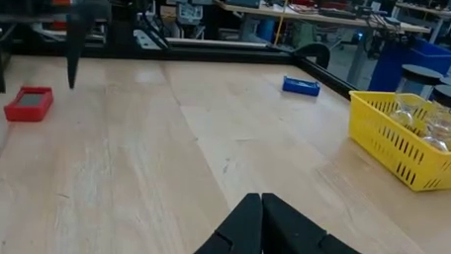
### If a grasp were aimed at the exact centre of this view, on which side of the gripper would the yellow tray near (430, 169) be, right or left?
right

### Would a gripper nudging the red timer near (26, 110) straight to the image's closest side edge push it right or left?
left

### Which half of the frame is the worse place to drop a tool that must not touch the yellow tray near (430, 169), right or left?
right

